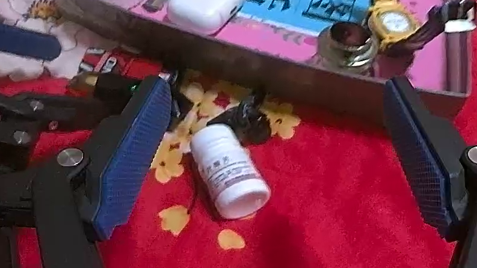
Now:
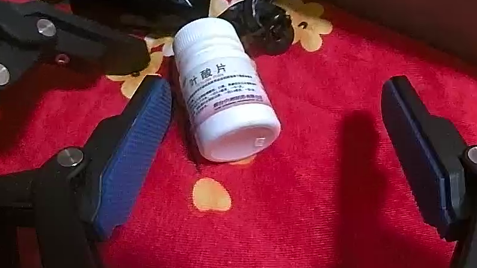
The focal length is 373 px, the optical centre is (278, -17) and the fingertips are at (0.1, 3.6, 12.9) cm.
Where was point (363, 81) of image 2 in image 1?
[326, 156]
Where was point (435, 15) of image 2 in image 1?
[372, 104]
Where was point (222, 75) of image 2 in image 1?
[227, 163]
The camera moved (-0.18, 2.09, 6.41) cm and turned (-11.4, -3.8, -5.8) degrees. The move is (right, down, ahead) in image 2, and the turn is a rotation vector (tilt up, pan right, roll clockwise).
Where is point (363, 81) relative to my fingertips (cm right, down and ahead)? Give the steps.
Same point in image 1: (326, 156)
Lens distortion: significant, but it mostly cancels in the depth
With the camera's turn undone = (326, 156) rotated by (11.4, 3.8, 5.8) degrees = (334, 78)
Shift in x = 334 - 363 = -29 px
Pixels from centre = 334 - 278 = 56 px
Depth = (focal length * move right - pixels from centre * move ahead) / shift = (373 * (-0.18) - 56 * 6.41) / (-29) = (-67.14 - 358.96) / (-29) = -426.1 / (-29) = 14.7 cm
Right of the camera ~ 3.5 cm
Down from the camera ~ 4.0 cm
Offset = (right, down, depth) - fingertips = (3.5, 4.0, 14.7) - (0.1, 3.6, 12.9) = (3.4, 0.4, 1.8) cm
Is that point where the fingertips would close? no
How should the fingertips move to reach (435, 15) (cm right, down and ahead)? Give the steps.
Same point in image 1: (372, 104)
Lens distortion: too large to triangulate
Depth by eye ~ 13.9 cm
Right of the camera ~ 6.2 cm
Down from the camera ~ 1.3 cm
Offset = (right, down, depth) - fingertips = (6.2, 1.3, 13.9) - (0.1, 3.6, 12.9) = (6.1, -2.3, 1.0) cm
Is that point where the fingertips would close? no
